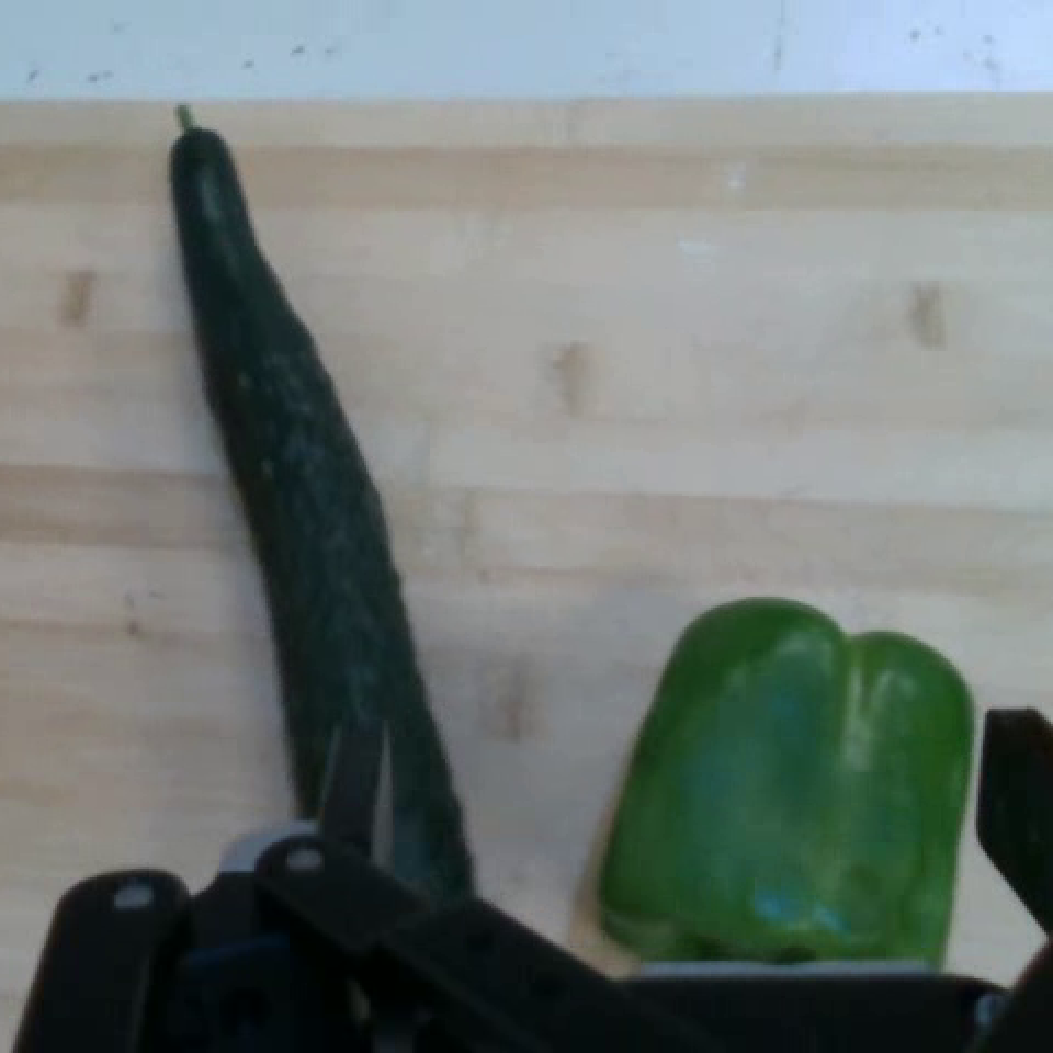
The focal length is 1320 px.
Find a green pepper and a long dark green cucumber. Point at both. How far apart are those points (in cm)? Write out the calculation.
Green pepper: pixel (788, 832), depth ≈ 25.8 cm
Long dark green cucumber: pixel (345, 646), depth ≈ 31.0 cm
Gap across the image ≈ 9.5 cm
Depth gap = 31.0 − 25.8 = 5.2 cm
Distance = √(gap across the image² + depth gap²) = √(9.5² + 5.2²) = 10.8 cm
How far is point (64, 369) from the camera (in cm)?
39.7
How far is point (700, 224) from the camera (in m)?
0.39
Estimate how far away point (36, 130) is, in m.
0.44
